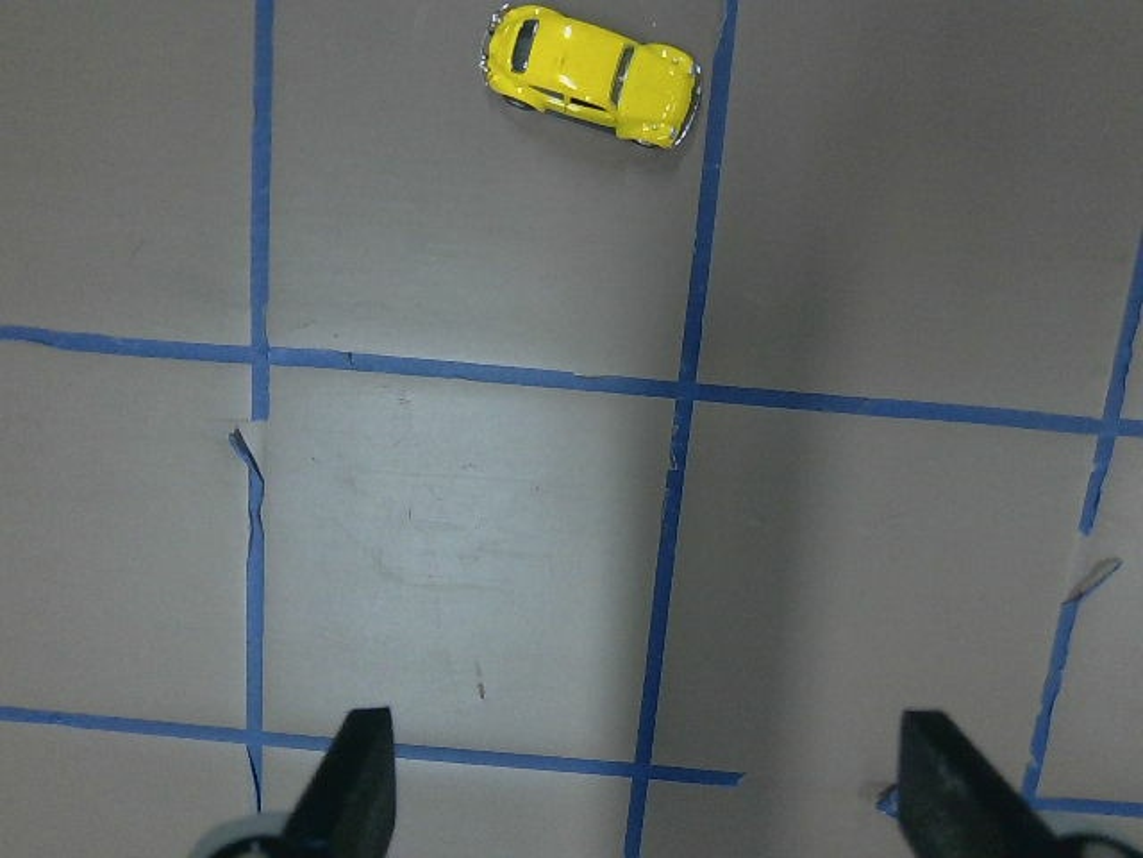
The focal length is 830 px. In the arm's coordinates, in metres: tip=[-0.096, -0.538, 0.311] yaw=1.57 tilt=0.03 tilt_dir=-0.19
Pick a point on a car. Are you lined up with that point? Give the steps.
Car: at (558, 63)
Spot straight below the gripper: (605, 451)
Offset right in the picture: about -0.020 m
Offset up in the picture: about 0.201 m
Picture right, in the arm's axes = (cos(yaw), sin(yaw)) = (cos(1.57), sin(1.57)) = (0.001, 1.000)
Picture up, in the arm's axes = (-sin(yaw), cos(yaw)) = (-1.000, 0.001)
Move = offset right * picture right + offset up * picture up = -0.020 * (0.001, 1.000) + 0.201 * (-1.000, 0.001) = (-0.201, -0.020) m
New position = tip + move = (-0.096, -0.538) + (-0.201, -0.020) = (-0.297, -0.558) m
Length of the move = sqrt((-0.201)^2 + (-0.020)^2) = 0.202 m
Lined up (within 0.02 m)? 0.202 >= 0.02, so no
